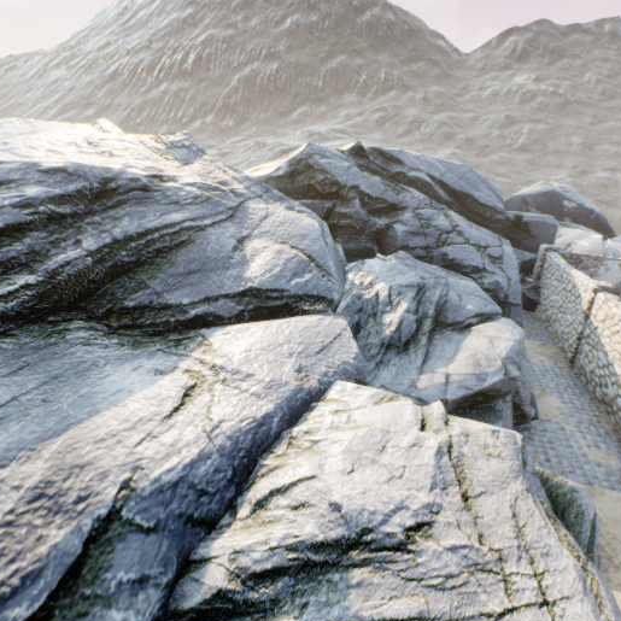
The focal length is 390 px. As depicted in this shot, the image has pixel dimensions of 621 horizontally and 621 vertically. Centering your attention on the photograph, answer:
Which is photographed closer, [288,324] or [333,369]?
[333,369]

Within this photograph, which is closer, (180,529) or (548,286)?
(180,529)

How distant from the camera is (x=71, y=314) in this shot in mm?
8115

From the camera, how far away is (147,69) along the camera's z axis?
78687 millimetres

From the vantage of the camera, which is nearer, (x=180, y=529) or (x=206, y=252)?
(x=180, y=529)

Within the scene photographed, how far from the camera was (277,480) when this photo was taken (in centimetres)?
536

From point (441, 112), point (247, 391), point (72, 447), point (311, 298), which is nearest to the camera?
point (72, 447)

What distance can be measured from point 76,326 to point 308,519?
19.3 ft

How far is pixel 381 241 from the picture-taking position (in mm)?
16946

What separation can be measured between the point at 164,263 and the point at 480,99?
286 ft

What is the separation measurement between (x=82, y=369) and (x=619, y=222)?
51750 mm

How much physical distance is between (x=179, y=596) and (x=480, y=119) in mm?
81058

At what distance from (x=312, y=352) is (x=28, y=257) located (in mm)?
6142

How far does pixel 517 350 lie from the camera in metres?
10.7

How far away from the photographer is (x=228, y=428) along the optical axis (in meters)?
5.97

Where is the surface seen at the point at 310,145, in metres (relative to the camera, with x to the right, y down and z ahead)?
(0.03, -8.01, 18.21)

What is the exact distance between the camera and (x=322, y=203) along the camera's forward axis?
1732cm

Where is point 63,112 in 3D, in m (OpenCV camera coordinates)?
(-49.24, -39.71, 77.30)

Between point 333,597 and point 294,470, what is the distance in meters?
1.52

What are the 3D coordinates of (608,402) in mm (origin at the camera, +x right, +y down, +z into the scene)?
(9167, 2794, 11620)

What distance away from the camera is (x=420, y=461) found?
17.1ft

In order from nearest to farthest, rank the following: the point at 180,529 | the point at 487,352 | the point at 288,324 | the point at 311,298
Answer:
the point at 180,529, the point at 288,324, the point at 311,298, the point at 487,352

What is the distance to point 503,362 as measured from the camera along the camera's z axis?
10.2 m
